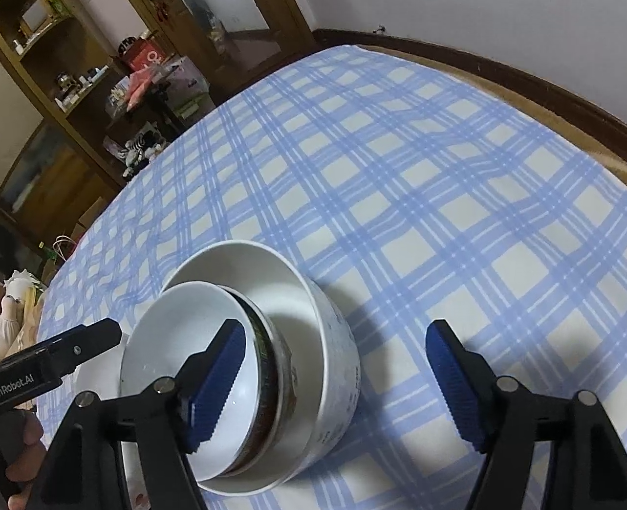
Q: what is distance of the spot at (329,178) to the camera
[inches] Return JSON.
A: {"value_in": 10.4}
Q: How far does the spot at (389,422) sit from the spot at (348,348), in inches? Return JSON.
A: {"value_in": 2.1}
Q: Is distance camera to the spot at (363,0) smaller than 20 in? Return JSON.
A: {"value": false}
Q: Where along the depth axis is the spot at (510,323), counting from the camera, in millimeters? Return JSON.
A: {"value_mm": 144}
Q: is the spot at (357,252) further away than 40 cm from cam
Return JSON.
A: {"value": false}
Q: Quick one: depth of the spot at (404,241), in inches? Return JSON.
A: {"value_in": 7.9}
